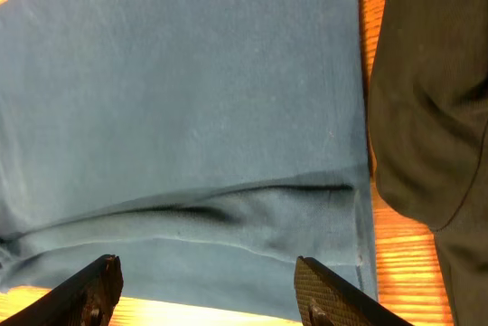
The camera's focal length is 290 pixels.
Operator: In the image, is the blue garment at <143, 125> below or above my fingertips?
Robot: above
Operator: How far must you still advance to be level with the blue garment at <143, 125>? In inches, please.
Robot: 7.5 in
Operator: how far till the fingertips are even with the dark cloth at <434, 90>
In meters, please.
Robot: 0.082 m
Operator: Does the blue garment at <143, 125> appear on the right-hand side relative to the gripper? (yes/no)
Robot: no
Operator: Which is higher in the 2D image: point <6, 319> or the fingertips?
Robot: the fingertips
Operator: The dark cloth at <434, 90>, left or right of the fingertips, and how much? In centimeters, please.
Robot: 11.8 cm right
